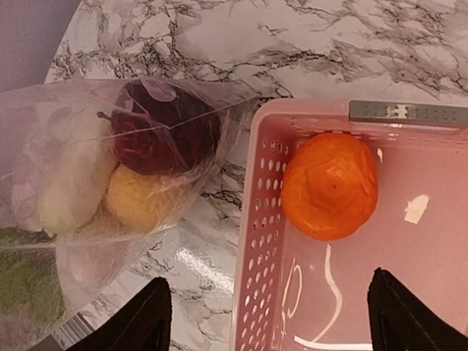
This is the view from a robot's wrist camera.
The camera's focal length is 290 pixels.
Q: If you cut the picture in two and binned the half without the round orange toy fruit at pixel x=331, y=190, which half, right or left, did you bin?
A: left
Q: Turning the picture 90 degrees anticlockwise into portrait, which half would hold the pink basket at pixel x=453, y=227, the bottom or top?
A: top
